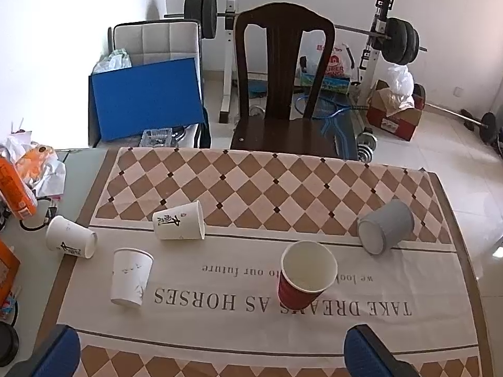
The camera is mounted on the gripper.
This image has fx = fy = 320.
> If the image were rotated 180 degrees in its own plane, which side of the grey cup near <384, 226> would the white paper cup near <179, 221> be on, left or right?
right
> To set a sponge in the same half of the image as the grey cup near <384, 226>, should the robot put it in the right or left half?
right
